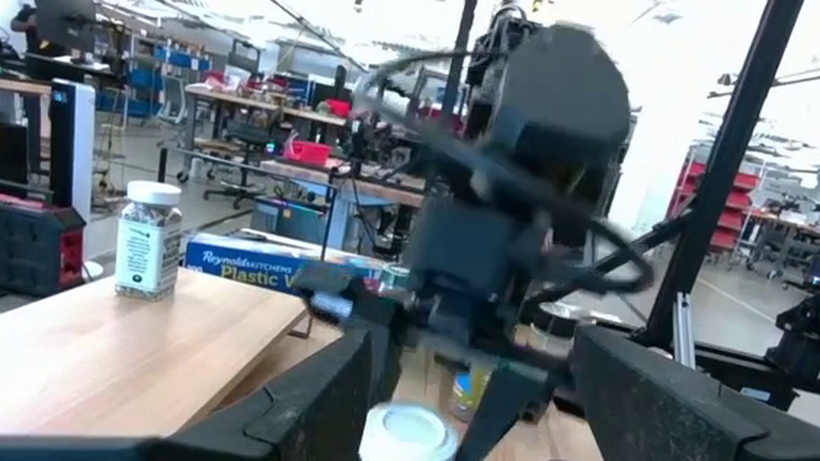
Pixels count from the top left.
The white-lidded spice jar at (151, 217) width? approx. 56 mm
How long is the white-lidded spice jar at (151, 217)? approx. 113 mm
